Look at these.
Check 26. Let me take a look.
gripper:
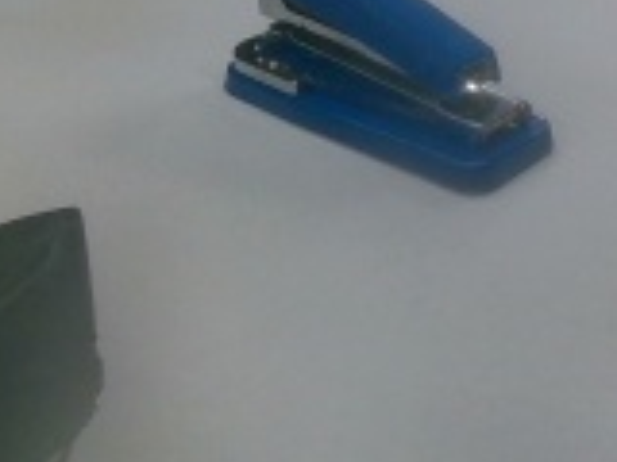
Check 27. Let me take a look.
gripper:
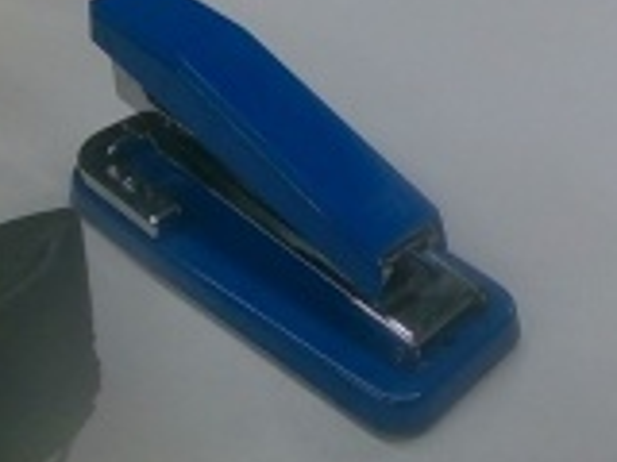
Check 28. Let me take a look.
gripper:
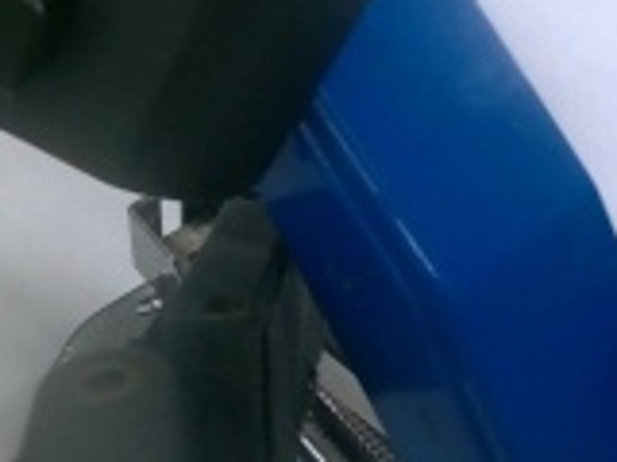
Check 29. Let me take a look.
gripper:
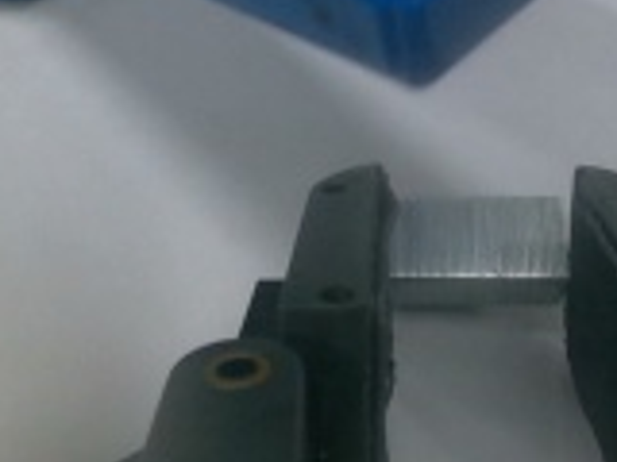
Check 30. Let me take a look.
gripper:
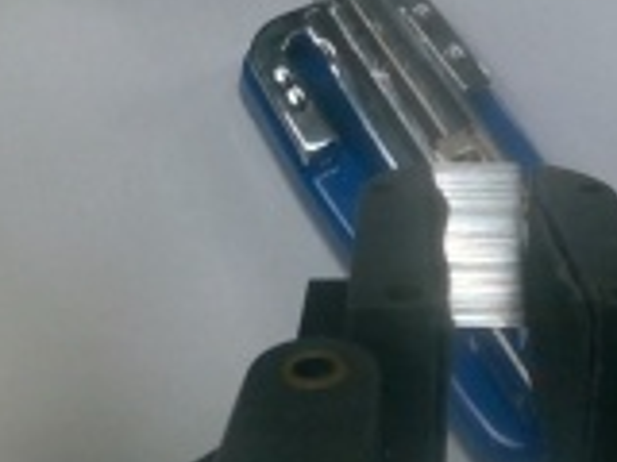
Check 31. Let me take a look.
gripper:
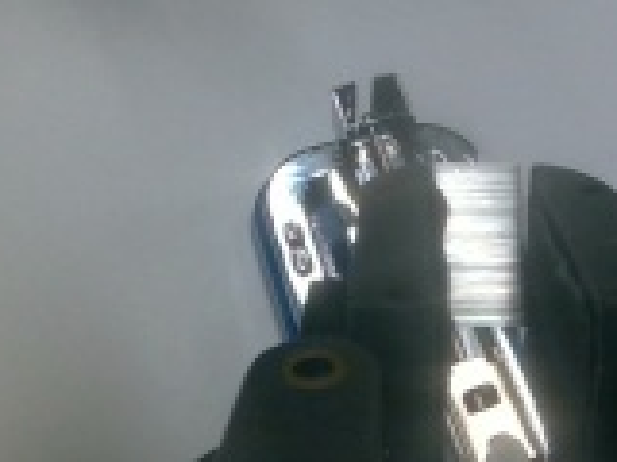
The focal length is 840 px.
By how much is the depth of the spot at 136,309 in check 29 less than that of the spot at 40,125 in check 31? 0.112 m
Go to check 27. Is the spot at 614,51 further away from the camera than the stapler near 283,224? Yes
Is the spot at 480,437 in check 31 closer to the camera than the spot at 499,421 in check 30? Yes
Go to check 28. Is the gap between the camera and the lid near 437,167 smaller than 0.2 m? Yes
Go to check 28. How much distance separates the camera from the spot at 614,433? 0.073 m
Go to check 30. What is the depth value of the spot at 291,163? 0.208 m
